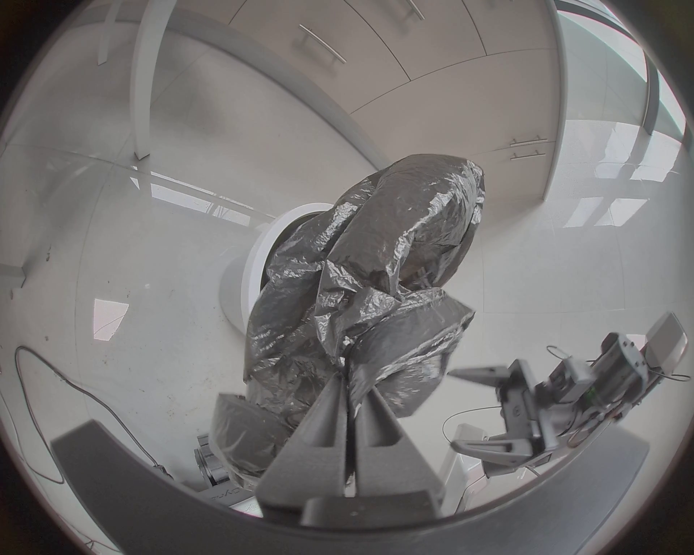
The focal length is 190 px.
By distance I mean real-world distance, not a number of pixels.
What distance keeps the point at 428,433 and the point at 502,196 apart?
4.253 ft

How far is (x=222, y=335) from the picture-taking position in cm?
32.0

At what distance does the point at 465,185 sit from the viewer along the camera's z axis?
0.106m

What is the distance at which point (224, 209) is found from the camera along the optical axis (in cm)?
33.0

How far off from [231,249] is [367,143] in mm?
668

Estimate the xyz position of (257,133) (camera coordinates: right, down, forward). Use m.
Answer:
(-0.227, -0.370, 0.373)

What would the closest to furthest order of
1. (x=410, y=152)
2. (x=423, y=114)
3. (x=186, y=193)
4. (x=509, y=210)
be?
(x=186, y=193)
(x=423, y=114)
(x=410, y=152)
(x=509, y=210)

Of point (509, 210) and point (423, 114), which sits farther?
point (509, 210)

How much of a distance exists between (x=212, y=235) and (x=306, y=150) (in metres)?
0.384

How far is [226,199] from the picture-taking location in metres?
0.333

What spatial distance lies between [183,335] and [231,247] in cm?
19.4

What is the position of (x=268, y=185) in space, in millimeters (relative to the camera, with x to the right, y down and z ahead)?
(-190, -227, 406)

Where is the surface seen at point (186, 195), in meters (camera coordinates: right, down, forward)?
(-0.306, -0.159, 0.270)

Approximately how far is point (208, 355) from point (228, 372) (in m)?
0.058

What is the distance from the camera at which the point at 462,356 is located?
0.814 metres

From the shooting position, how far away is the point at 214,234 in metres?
0.318

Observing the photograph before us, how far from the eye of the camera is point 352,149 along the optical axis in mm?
679

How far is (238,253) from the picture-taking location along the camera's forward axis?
0.355 meters

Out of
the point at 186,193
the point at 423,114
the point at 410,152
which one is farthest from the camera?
the point at 410,152

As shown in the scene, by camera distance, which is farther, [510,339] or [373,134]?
[510,339]

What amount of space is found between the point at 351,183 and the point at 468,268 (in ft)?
2.373

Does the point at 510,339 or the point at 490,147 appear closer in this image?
the point at 490,147

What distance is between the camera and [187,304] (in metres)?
0.274
